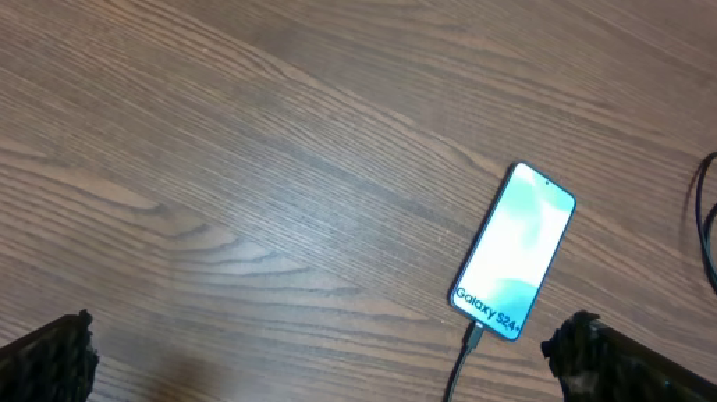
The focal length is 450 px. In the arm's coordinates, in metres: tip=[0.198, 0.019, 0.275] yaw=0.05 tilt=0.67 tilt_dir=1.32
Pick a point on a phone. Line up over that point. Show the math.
Phone: pixel (499, 280)
Spot straight below the gripper: (226, 282)
Offset right in the image ≈ 0.244 m
Offset up in the image ≈ 0.002 m
Image right, in the arm's axes = (cos(yaw), sin(yaw)) = (cos(0.05), sin(0.05)) = (0.999, 0.050)
Image up, in the arm's axes = (-sin(yaw), cos(yaw)) = (-0.050, 0.999)
Move = offset right × image right + offset up × image up = 0.244 × (0.999, 0.050) + 0.002 × (-0.050, 0.999) = (0.244, 0.014) m
Target = tip + move = (0.198, 0.019) + (0.244, 0.014) = (0.442, 0.033) m
Distance to move = √(0.244² + 0.014²) = 0.244 m
Lined up already (within 0.02 m)? 0.244 ≥ 0.02, so no
